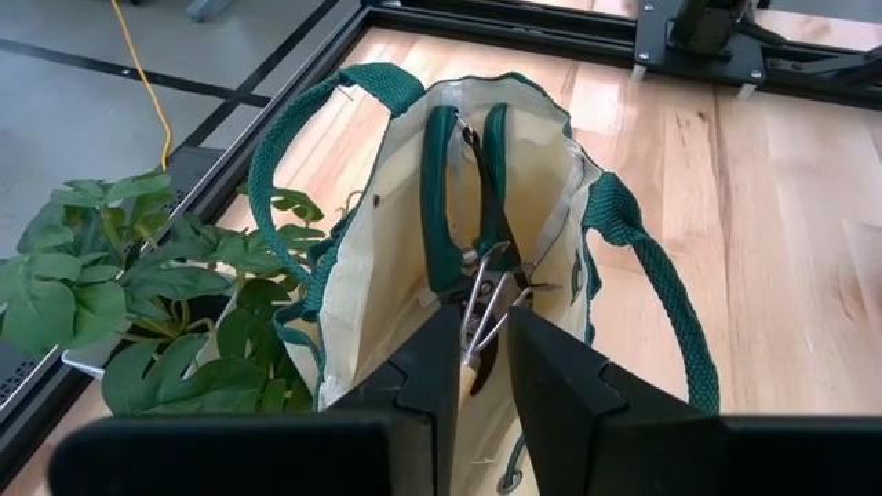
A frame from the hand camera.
Getting the TCP in line with the green webbing handle at (393, 87) takes 3.3 centimeters to the left and 5.7 centimeters up.
In gripper coordinates, the offset from the fingertips to the green woven handle at (611, 218) is 5.2 centimeters to the right, 1.1 centimeters up and 6.4 centimeters forward.
Comparing distances from the fingertips to the bag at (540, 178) and to the potted plant, the shorter one belongs to the bag.
